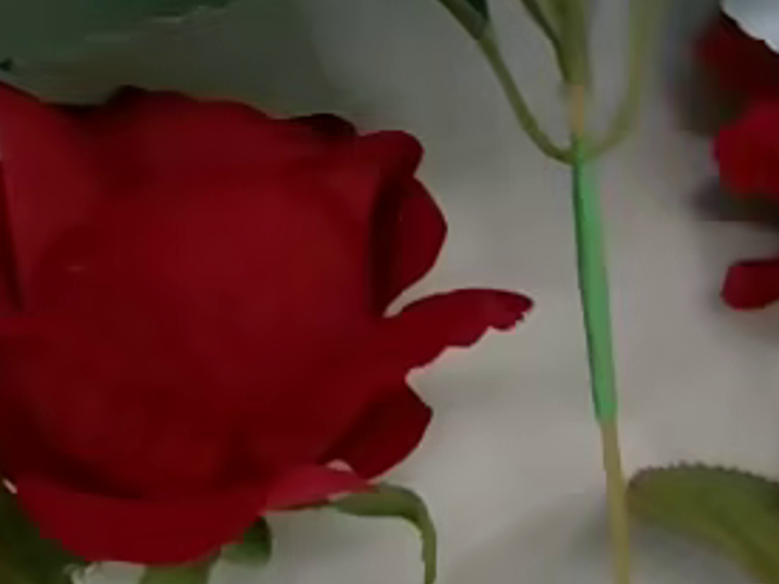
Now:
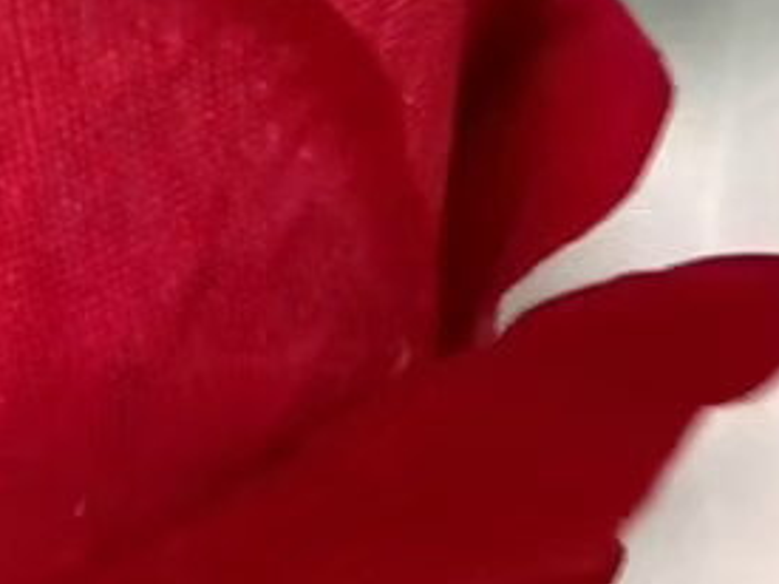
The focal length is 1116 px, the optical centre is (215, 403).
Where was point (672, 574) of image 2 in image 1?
[451, 438]
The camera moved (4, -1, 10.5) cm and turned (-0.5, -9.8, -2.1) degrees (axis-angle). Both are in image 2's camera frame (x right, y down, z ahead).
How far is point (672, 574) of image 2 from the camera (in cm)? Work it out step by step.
Same point in image 1: (451, 438)
Lens distortion: small
Corrected for the turn = (451, 438) rotated by (0.5, 9.8, 2.1) degrees = (659, 443)
Shift in y = 443 − 574 = -131 px
Pixels from centre = 443 − 403 = 40 px
Depth = (focal length × move down − pixels from centre × move ahead) / shift = (1116 × (-1) − 40 × 10.5) / (-131) = (-1116 − 420) / (-131) = -1536 / (-131) = 11.7 cm
